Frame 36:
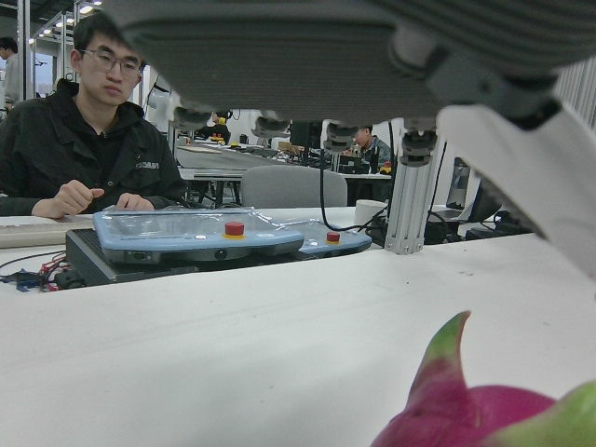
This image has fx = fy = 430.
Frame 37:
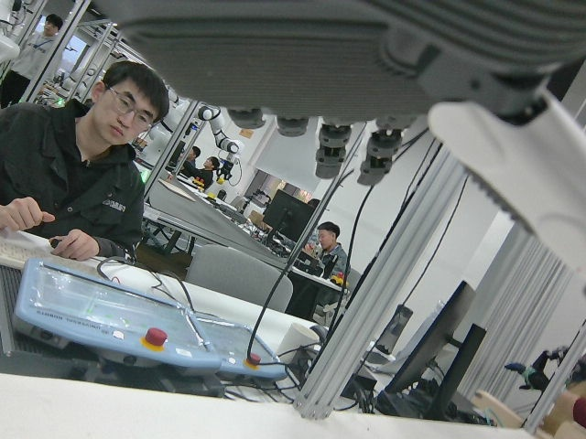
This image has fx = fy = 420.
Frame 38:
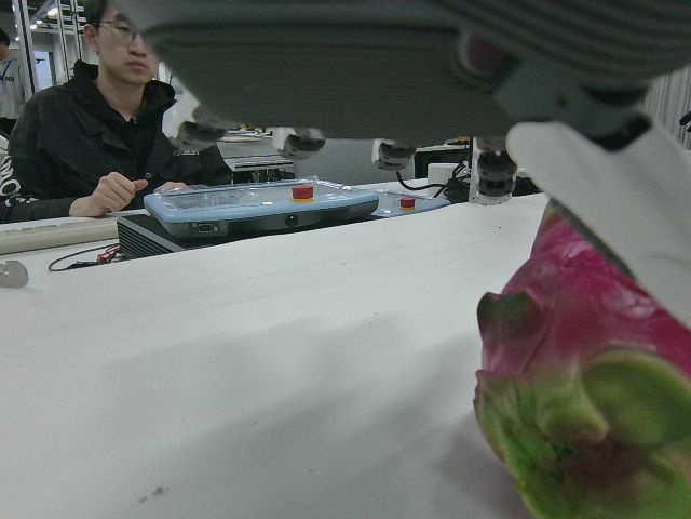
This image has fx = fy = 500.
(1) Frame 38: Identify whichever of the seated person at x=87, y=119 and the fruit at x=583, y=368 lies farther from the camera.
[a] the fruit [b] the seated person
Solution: [b]
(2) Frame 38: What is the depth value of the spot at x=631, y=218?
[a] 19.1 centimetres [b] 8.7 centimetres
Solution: [b]
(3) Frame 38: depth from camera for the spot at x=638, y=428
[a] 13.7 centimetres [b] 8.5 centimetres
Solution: [a]
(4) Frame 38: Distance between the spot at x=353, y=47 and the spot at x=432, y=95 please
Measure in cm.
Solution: 2.0 centimetres.
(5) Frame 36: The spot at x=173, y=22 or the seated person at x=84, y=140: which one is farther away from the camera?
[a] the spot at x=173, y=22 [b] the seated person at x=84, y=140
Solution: [b]
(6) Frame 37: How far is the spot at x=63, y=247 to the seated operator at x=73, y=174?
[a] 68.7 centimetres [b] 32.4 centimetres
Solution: [b]
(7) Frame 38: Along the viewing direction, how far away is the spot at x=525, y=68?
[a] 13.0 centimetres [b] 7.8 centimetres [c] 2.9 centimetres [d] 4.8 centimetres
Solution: [b]
